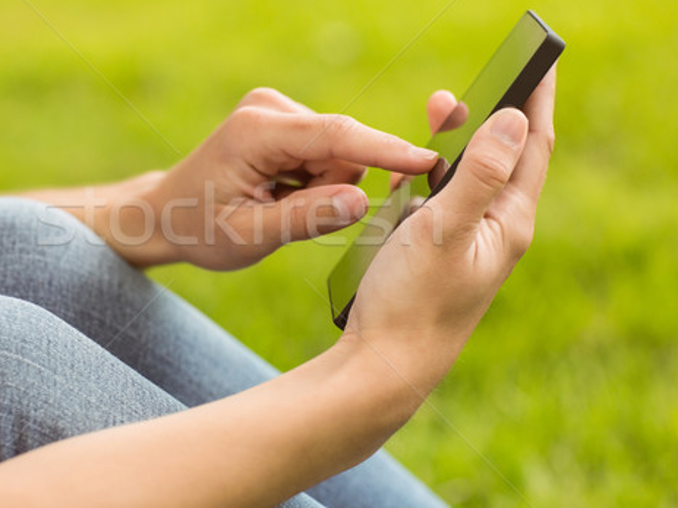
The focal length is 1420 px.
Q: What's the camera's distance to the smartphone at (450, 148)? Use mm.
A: 563 mm, roughly.
